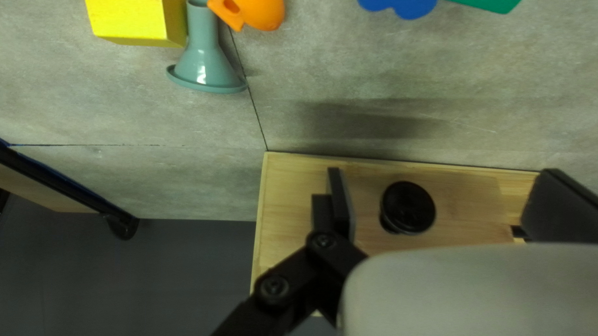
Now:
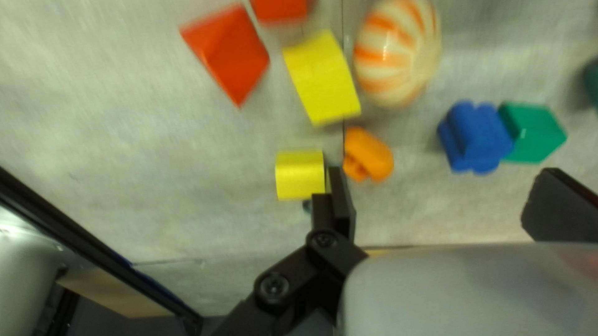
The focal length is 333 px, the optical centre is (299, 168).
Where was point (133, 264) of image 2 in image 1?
[10, 145]
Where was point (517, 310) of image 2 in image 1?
on the gripper
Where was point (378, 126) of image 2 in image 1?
out of view
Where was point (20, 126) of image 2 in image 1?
out of view
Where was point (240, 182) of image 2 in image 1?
[78, 23]
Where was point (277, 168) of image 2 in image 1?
out of view
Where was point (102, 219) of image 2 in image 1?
out of view
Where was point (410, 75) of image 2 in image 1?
out of view
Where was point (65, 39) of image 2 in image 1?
out of view
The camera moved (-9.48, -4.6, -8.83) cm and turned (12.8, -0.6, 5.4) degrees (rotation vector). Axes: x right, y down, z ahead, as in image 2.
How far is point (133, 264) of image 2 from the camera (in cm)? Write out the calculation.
In image 1: (10, 145)
Lens distortion: small
With the camera's turn undone = (10, 145) rotated by (-12.8, 0.6, -5.4) degrees = (13, 247)
Shift in x = 13 - 133 = -120 px
Pixels from centre = 13 - 299 = -286 px
Depth = (focal length * move right - pixels from centre * move ahead) / shift = (333 * (-9.48) - (-286) * (-8.83)) / (-120) = (-3156.84 - 2525.38) / (-120) = -5682.22 / (-120) = 47.4 cm
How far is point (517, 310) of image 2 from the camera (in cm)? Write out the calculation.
In image 1: it moves with the camera, so can't triangulate
Depth ~ 6.6 cm
